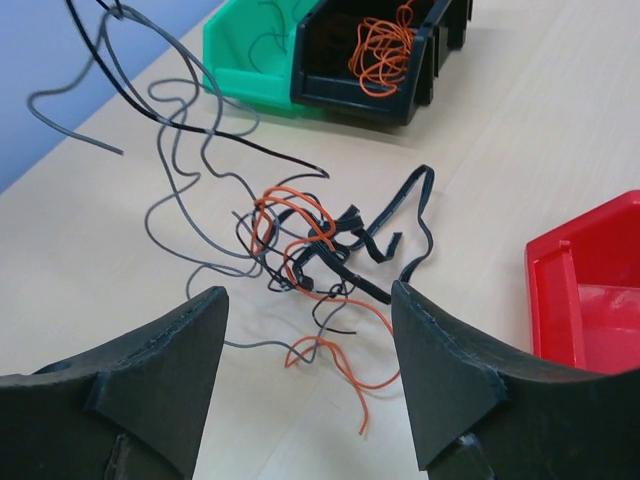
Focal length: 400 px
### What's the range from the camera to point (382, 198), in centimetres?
The depth is 32.3 centimetres.

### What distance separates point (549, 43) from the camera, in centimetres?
37.2 centimetres, roughly.

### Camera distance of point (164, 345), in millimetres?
It's 90 millimetres away.

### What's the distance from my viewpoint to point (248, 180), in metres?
I'd estimate 0.380 metres.

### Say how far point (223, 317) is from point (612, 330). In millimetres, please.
I get 217 millimetres.

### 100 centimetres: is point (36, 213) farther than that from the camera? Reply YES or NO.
NO

